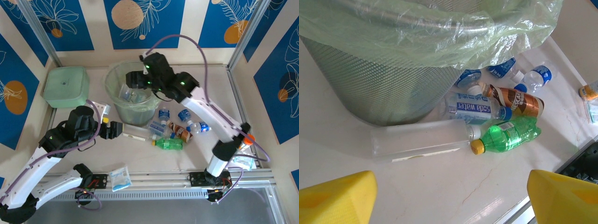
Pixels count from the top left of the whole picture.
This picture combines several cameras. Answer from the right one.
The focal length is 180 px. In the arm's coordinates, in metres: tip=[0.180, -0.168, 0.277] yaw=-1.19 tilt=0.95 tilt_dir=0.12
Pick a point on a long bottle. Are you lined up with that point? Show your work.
Long bottle: pixel (420, 142)
Going straight down, the gripper lands at: (401, 194)
Gap right in the image ≈ 0.022 m
Gap up in the image ≈ 0.085 m
Image right, in the arm's axes = (cos(yaw), sin(yaw)) = (cos(-1.19), sin(-1.19)) = (0.372, -0.928)
Image up, in the arm's axes = (-sin(yaw), cos(yaw)) = (0.928, 0.372)
Move = gap right × image right + gap up × image up = 0.022 × (0.372, -0.928) + 0.085 × (0.928, 0.372) = (0.087, 0.011) m
Target = tip + move = (0.180, -0.168) + (0.087, 0.011) = (0.267, -0.157) m
Length of the move = √(0.087² + 0.011²) = 0.088 m
Lined up (within 0.02 m)? 0.088 ≥ 0.02, so no
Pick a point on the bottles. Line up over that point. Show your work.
Bottles: pixel (474, 110)
Going straight down, the gripper lands at: (401, 194)
Gap right in the image ≈ 0.121 m
Gap up in the image ≈ 0.153 m
Image right, in the arm's axes = (cos(yaw), sin(yaw)) = (cos(-1.19), sin(-1.19)) = (0.372, -0.928)
Image up, in the arm's axes = (-sin(yaw), cos(yaw)) = (0.928, 0.372)
Move = gap right × image right + gap up × image up = 0.121 × (0.372, -0.928) + 0.153 × (0.928, 0.372) = (0.187, -0.055) m
Target = tip + move = (0.180, -0.168) + (0.187, -0.055) = (0.367, -0.223) m
Length of the move = √(0.187² + (-0.055)²) = 0.195 m
Lined up already (within 0.02 m)? 0.195 ≥ 0.02, so no
